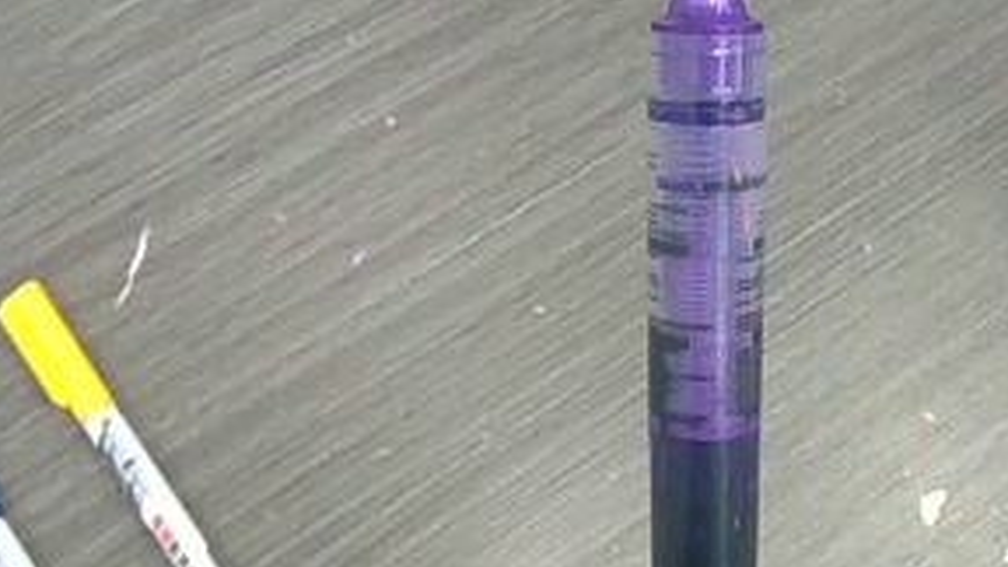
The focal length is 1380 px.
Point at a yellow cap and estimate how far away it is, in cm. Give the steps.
Position in the image: (33, 320)
Edges: (14, 293), (91, 414)
Apparent span = √((91 − 14)² + (414 − 293)²) = 143 px
Real span ≈ 3.8 cm
Distance = focal length × real span ÷ apparent span = 1380 × 3.8 ÷ 143 = 36.7 cm
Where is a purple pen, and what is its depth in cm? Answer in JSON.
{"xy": [712, 50], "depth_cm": 10.4}
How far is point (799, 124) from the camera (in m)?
0.424
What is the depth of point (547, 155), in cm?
40.8
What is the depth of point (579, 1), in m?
0.416
